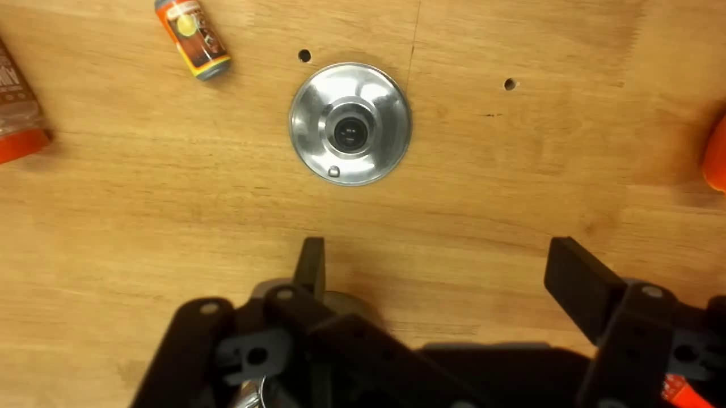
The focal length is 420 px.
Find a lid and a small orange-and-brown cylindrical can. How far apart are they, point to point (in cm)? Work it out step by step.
Lid: at (349, 111), depth ≈ 31.1 cm
Small orange-and-brown cylindrical can: at (197, 55), depth ≈ 28.5 cm
Gap across the image ≈ 10.7 cm
Depth gap = 31.1 - 28.5 = 2.6 cm
Straight-line distance = √(gap across the image² + depth gap²) = √(10.7² + 2.6²) = 11.0 cm
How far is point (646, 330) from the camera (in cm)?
9.2
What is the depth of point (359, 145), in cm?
30.8
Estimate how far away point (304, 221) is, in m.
0.36
